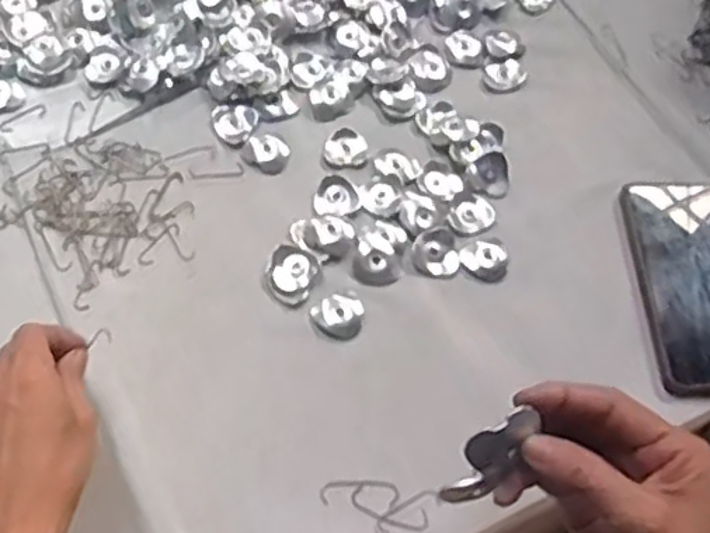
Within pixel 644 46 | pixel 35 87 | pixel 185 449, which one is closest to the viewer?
pixel 185 449

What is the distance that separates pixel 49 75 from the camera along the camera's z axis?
656 millimetres

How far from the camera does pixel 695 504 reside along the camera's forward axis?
34.9 centimetres

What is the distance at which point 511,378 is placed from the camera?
581mm

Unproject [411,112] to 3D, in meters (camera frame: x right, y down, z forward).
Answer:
(0.045, -0.125, 0.678)

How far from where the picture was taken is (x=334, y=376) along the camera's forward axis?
0.558m

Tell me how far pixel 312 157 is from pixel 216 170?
0.076 meters

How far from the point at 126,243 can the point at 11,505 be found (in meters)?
0.243

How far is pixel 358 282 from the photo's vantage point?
602mm

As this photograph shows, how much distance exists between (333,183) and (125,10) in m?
0.236

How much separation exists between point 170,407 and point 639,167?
412 mm

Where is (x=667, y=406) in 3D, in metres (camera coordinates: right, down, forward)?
(0.213, 0.096, 0.582)

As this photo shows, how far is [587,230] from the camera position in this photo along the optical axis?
25.40 inches

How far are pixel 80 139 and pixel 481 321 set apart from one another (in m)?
0.341

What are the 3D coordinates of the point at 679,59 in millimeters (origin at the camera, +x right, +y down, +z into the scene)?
(282, -181, 747)

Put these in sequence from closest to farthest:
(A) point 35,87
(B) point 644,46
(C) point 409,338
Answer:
(C) point 409,338
(A) point 35,87
(B) point 644,46

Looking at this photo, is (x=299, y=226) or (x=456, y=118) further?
(x=456, y=118)

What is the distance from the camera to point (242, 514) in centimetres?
51.3

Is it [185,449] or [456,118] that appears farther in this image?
[456,118]

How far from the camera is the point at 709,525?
1.147 feet

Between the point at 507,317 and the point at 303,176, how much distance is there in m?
0.188

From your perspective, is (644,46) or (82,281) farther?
(644,46)

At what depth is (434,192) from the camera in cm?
64.2
